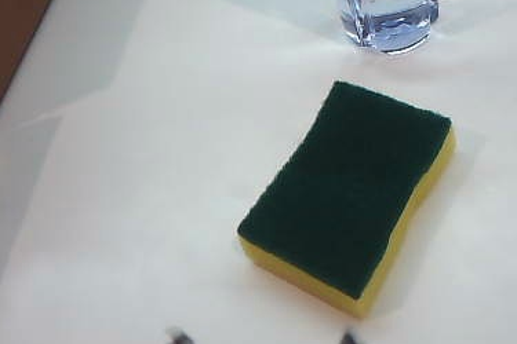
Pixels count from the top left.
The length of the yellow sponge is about 0.106 meters.
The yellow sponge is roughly 0.068 meters across.
